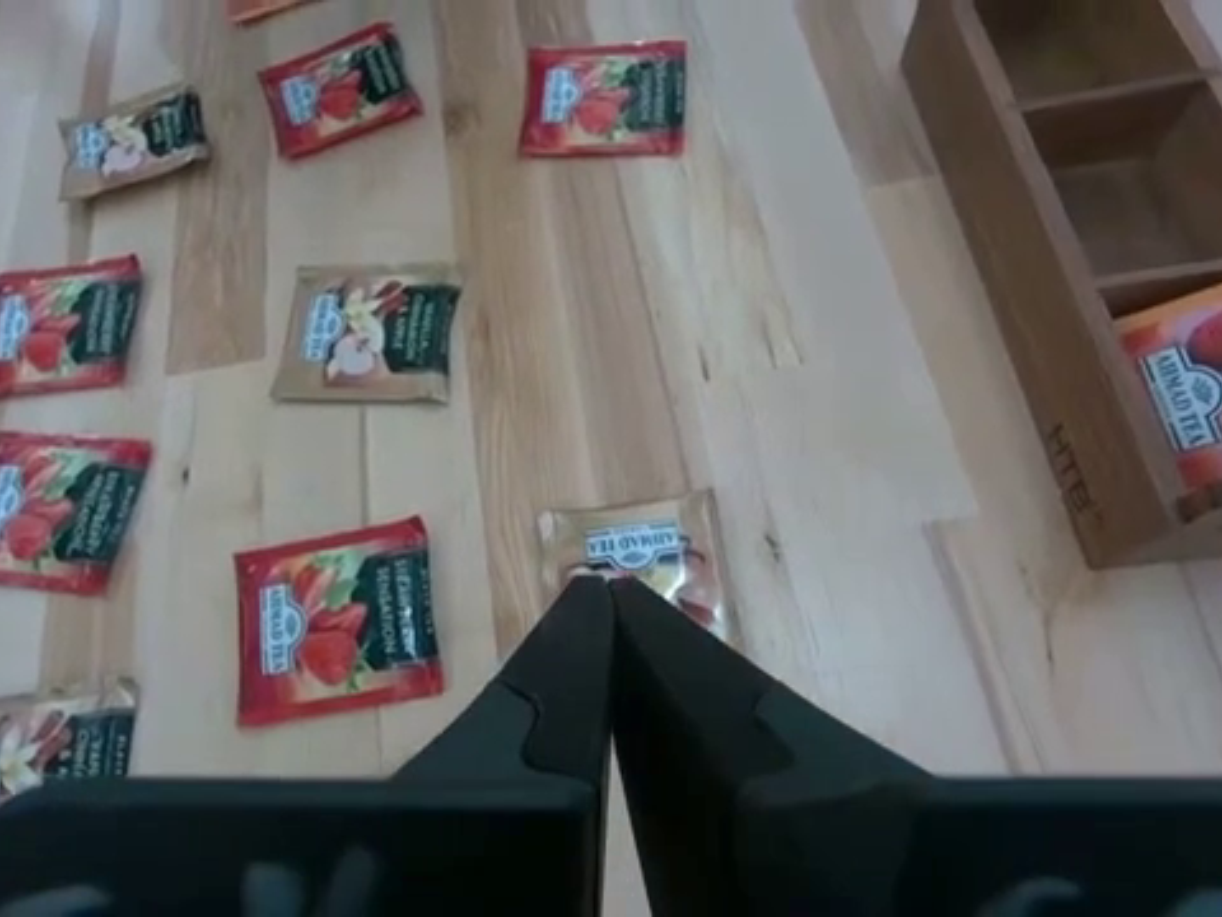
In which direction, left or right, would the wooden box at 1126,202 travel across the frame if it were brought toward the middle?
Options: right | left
left
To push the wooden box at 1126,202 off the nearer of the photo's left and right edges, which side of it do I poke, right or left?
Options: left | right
left
